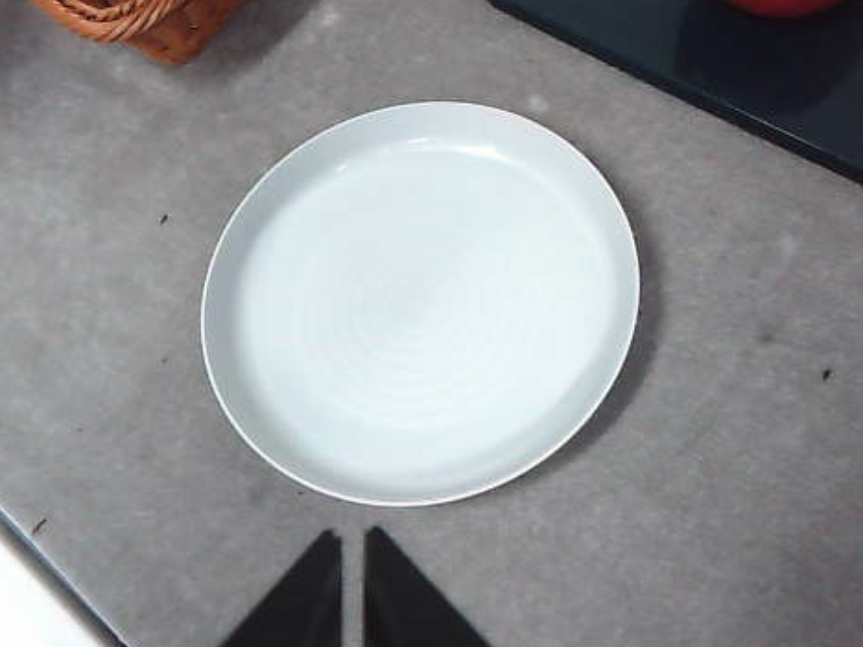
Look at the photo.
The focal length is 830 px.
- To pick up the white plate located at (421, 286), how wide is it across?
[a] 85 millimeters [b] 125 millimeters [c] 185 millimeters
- [c]
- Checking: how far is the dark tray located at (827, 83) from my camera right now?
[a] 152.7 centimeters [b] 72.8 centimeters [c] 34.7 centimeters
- [c]
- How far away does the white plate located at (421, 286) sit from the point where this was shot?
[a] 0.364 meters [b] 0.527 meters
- [a]
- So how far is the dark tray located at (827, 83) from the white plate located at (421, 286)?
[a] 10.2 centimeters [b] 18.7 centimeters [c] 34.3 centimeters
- [b]
